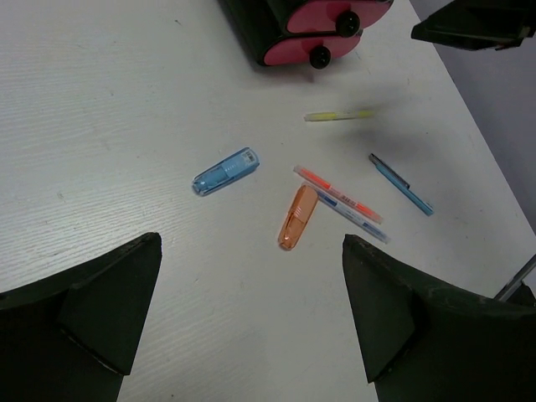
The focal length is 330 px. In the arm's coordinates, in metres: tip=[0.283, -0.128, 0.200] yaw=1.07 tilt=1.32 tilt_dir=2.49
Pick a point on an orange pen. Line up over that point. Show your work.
Orange pen: at (307, 175)
Where the gripper would land: (159, 291)
Gap right in the picture ≈ 0.170 m
Gap up in the picture ≈ 0.157 m
Picture right, in the arm's axes = (cos(yaw), sin(yaw)) = (cos(1.07), sin(1.07)) = (0.480, 0.877)
Picture up, in the arm's axes = (-sin(yaw), cos(yaw)) = (-0.877, 0.480)
Move = gap right * picture right + gap up * picture up = 0.170 * (0.480, 0.877) + 0.157 * (-0.877, 0.480) = (-0.056, 0.224) m
New position = tip + move = (0.283, -0.128) + (-0.056, 0.224) = (0.227, 0.096) m
Distance to move = sqrt((-0.056)^2 + 0.224^2) = 0.231 m
Already lined up (within 0.02 m)? 0.231 >= 0.02, so no
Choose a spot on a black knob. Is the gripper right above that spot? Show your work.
Black knob: at (347, 25)
Where the gripper would land: (159, 291)
Gap right in the picture ≈ 0.170 m
Gap up in the picture ≈ 0.323 m
Picture right, in the arm's axes = (cos(yaw), sin(yaw)) = (cos(1.07), sin(1.07)) = (0.480, 0.877)
Picture up, in the arm's axes = (-sin(yaw), cos(yaw)) = (-0.877, 0.480)
Move = gap right * picture right + gap up * picture up = 0.170 * (0.480, 0.877) + 0.323 * (-0.877, 0.480) = (-0.202, 0.304) m
New position = tip + move = (0.283, -0.128) + (-0.202, 0.304) = (0.081, 0.176) m
Distance to move = sqrt((-0.202)^2 + 0.304^2) = 0.365 m
Lined up (within 0.02 m)? 0.365 >= 0.02, so no
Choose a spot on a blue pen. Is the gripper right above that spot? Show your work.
Blue pen: at (243, 162)
Where the gripper would land: (159, 291)
Gap right in the picture ≈ 0.073 m
Gap up in the picture ≈ 0.146 m
Picture right, in the arm's axes = (cos(yaw), sin(yaw)) = (cos(1.07), sin(1.07)) = (0.480, 0.877)
Picture up, in the arm's axes = (-sin(yaw), cos(yaw)) = (-0.877, 0.480)
Move = gap right * picture right + gap up * picture up = 0.073 * (0.480, 0.877) + 0.146 * (-0.877, 0.480) = (-0.093, 0.134) m
New position = tip + move = (0.283, -0.128) + (-0.093, 0.134) = (0.190, 0.006) m
Distance to move = sqrt((-0.093)^2 + 0.134^2) = 0.163 m
Lined up (within 0.02 m)? 0.163 >= 0.02, so no
